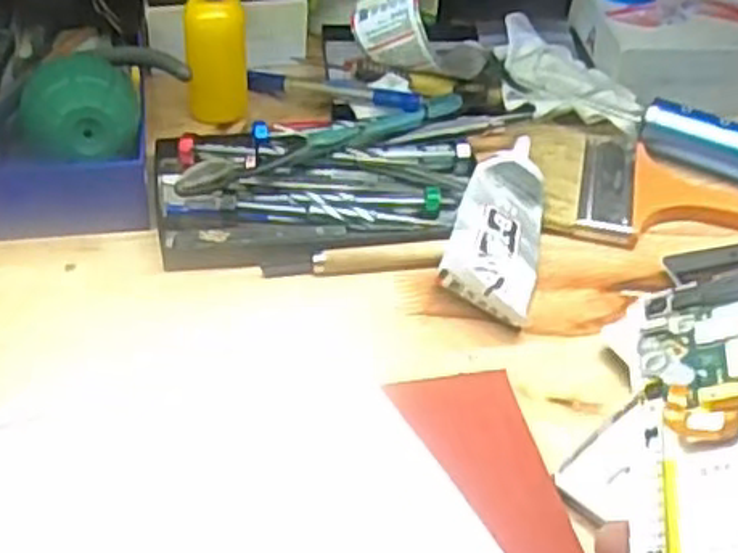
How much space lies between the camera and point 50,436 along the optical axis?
370mm

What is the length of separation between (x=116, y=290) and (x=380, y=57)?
0.221 m

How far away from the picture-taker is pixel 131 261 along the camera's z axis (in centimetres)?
46.3

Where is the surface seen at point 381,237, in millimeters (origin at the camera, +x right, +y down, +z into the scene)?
(6, -20, 474)

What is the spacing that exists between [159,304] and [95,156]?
0.258 feet

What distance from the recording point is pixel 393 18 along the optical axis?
1.798 feet

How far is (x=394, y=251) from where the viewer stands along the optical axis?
47.0 centimetres

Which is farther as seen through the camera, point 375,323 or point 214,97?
point 214,97

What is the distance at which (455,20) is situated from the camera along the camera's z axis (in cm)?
64.7

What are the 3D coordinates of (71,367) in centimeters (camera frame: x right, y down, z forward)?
(-13.0, 4.0, 40.7)

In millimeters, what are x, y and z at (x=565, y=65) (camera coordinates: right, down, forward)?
(119, -128, 580)

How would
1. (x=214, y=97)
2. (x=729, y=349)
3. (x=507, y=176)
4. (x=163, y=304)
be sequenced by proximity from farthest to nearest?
1. (x=214, y=97)
2. (x=507, y=176)
3. (x=163, y=304)
4. (x=729, y=349)

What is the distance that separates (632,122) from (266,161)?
216 mm

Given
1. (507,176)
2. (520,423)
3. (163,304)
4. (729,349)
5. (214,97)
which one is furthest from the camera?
(214,97)

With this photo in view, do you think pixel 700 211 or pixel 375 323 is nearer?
pixel 375 323

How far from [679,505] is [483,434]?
0.138m

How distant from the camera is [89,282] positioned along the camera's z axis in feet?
1.476

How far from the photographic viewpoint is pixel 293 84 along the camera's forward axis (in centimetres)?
56.2

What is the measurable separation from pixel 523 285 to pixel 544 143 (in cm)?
11.1

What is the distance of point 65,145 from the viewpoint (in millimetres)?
443

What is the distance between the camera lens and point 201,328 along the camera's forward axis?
43.5cm

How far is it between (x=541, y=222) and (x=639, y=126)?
104 mm
